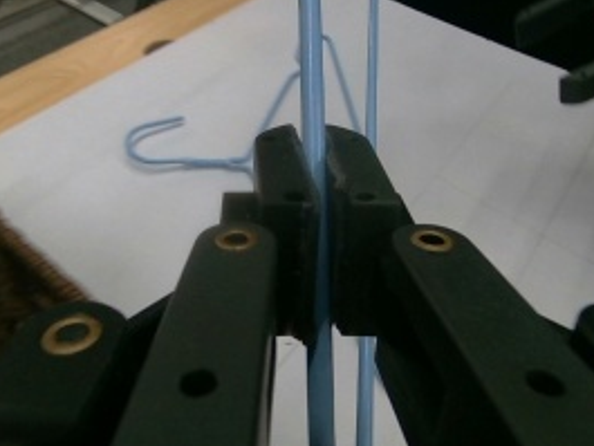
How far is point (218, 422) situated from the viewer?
4.9cm

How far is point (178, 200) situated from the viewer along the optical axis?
0.363 m

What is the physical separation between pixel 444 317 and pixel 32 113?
1.549 ft

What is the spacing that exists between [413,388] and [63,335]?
52 mm

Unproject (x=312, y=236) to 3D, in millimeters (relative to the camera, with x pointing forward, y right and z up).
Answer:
(88, 3, -2)

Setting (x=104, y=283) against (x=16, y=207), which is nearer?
(x=104, y=283)

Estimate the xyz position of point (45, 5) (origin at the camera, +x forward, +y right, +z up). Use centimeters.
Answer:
(174.3, -93.8, 81.3)

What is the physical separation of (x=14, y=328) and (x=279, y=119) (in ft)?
0.871

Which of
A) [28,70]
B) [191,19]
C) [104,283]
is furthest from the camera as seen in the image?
[191,19]

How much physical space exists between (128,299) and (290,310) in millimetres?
242

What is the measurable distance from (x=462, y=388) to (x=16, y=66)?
1.779m

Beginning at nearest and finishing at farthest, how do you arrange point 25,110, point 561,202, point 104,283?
1. point 104,283
2. point 561,202
3. point 25,110

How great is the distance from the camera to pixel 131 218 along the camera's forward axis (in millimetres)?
347

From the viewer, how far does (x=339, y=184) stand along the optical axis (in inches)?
3.68

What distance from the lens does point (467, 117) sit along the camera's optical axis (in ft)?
1.518

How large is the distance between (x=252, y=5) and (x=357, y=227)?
21.24 inches

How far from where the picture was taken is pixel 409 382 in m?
0.078

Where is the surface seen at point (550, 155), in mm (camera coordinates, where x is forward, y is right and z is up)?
(440, 224, 60)

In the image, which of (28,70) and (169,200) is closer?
(169,200)

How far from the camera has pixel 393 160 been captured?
41.6cm

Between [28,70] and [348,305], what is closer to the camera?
[348,305]

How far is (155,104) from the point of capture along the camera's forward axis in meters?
0.430

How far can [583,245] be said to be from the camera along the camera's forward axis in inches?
14.87
